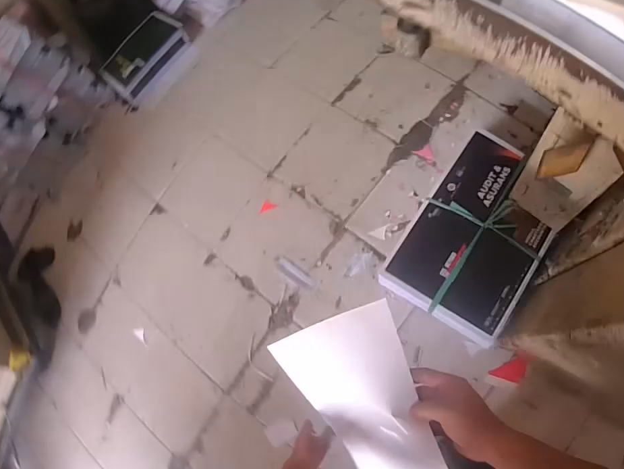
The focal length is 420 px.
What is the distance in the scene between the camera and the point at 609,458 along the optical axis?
78.0 cm

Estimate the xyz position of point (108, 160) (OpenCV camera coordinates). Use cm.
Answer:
(-72.9, -27.0, 133.6)

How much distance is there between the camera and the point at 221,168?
1.265 metres

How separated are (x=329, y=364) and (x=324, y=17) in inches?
46.50

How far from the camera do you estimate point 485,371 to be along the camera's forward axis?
96.1cm

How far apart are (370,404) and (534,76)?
44.2 cm

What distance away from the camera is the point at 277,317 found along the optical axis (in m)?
1.133

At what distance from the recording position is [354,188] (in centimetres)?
117.8

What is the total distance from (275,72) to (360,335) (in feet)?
3.452

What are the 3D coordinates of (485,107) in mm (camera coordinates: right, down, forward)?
(498, -391, 1134)

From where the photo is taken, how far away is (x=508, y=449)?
1.237 feet

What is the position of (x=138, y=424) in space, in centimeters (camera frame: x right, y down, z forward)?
(-57.1, 54.8, 111.9)

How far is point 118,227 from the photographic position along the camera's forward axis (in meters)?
1.301

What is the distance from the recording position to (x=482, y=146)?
38.42 inches

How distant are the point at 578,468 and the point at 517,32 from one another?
1.518ft

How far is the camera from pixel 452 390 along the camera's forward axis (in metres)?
0.453
